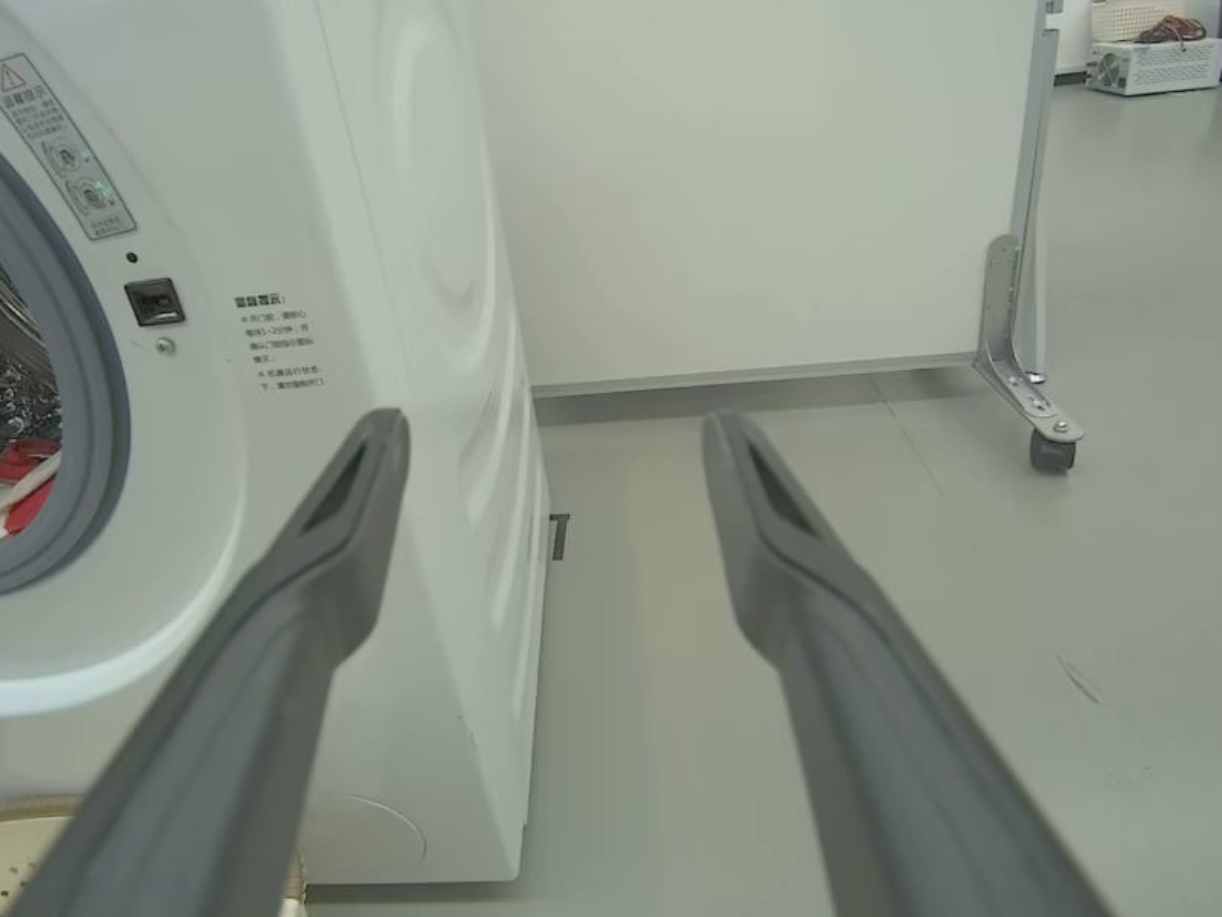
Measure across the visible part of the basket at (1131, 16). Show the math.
Actual size: about 37.5 cm
Opposite edges: (1090, 20), (1185, 11)
Size in the image = sqrt((1185 - 1090)^2 + (20 - 11)^2) = 95 px
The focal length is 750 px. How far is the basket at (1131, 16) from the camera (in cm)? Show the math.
Depth = focal length * actual size / size in the image = 750 * 37.5 / 95 = 296.1 cm
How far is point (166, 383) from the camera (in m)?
0.349
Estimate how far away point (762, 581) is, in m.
0.086
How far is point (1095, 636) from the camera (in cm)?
64.4
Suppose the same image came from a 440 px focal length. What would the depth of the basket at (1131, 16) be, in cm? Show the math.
Depth = focal length * actual size / size in the image = 440 * 37.5 / 95 = 173.7 cm
